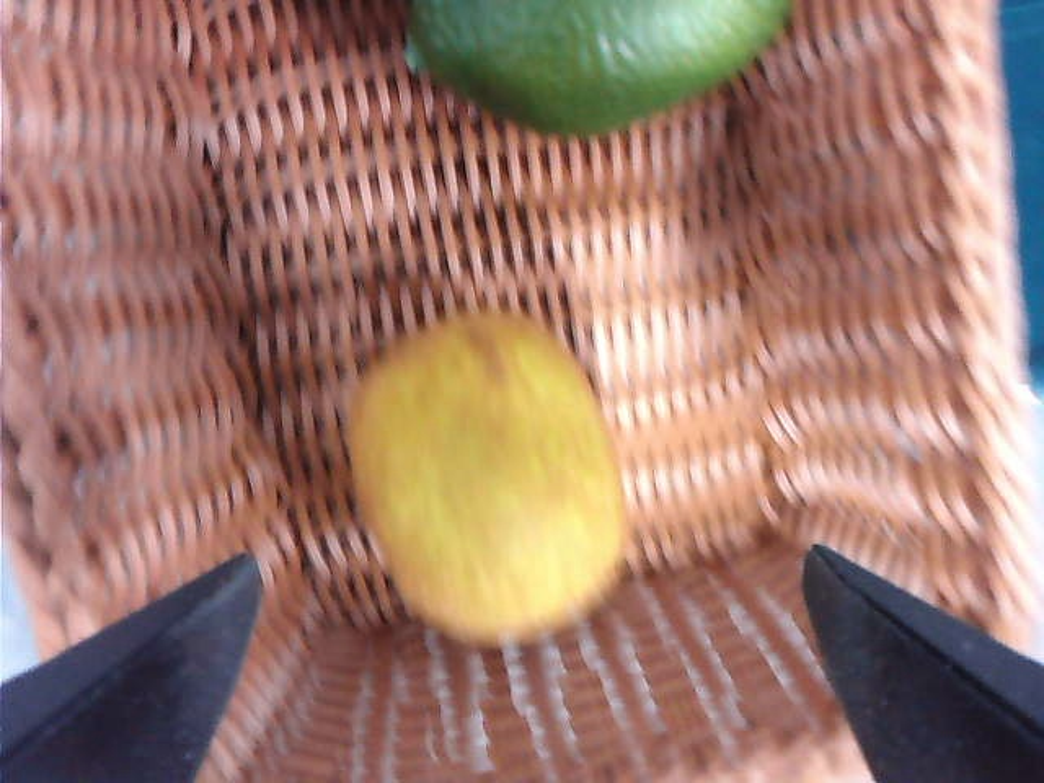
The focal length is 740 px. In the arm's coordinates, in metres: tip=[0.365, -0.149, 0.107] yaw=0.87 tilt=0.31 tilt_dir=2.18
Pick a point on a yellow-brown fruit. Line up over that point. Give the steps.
Yellow-brown fruit: at (486, 477)
Where the gripper would land: (529, 534)
Gap right in the image ≈ -0.008 m
Gap up in the image ≈ 0.011 m
Image right, in the arm's axes = (cos(yaw), sin(yaw)) = (cos(0.87), sin(0.87)) = (0.645, 0.764)
Image up, in the arm's axes = (-sin(yaw), cos(yaw)) = (-0.764, 0.645)
Move = gap right · image right + gap up · image up = -0.008 · (0.645, 0.764) + 0.011 · (-0.764, 0.645) = (-0.014, 0.001) m
Goal = tip + move = (0.365, -0.149) + (-0.014, 0.001) = (0.351, -0.148) m
Length of the move = √((-0.014)² + 0.001²) = 0.014 m
Lined up before moving (within 0.02 m)? 0.014 < 0.02, so yes
